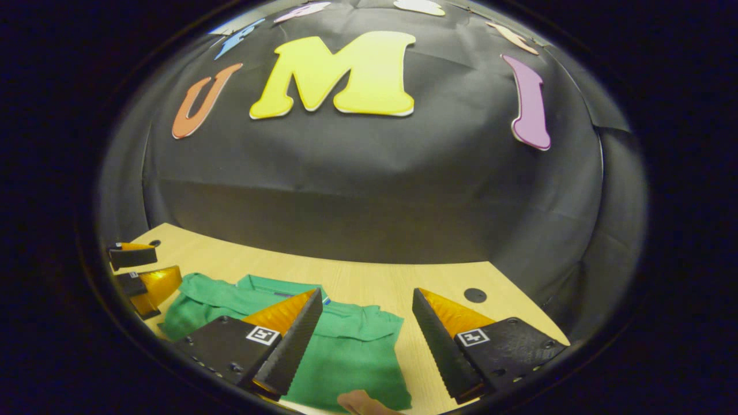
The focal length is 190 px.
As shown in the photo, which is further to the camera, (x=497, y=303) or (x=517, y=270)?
(x=517, y=270)

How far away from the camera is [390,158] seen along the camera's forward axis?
30.5 cm

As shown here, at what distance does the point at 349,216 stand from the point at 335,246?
9.2 centimetres

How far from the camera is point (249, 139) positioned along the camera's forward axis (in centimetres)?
29.9

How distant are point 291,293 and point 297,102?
41.4 cm

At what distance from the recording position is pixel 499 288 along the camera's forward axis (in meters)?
0.322

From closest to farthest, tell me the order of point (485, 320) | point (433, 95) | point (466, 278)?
point (485, 320) → point (433, 95) → point (466, 278)

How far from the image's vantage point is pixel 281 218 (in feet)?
1.168

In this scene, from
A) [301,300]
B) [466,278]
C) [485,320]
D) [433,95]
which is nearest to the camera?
[485,320]

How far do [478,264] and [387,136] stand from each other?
0.434 metres

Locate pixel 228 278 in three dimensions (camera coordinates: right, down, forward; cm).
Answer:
(-29.5, 15.5, 27.0)

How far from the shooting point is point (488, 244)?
400mm

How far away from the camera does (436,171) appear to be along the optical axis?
31.1cm

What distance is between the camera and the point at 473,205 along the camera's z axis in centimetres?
34.2

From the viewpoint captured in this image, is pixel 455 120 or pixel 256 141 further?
pixel 256 141

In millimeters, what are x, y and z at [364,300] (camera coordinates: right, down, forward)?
(-13, 179, 299)

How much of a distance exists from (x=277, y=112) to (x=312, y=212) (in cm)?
25.3

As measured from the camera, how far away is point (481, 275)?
38.0 centimetres

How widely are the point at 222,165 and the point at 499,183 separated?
61.7 centimetres

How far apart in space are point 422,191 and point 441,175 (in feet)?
0.158

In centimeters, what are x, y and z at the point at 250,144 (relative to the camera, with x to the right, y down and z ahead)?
(-25.5, -16.4, 30.2)

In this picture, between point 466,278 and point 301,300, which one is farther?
point 466,278

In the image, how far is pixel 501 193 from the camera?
326mm
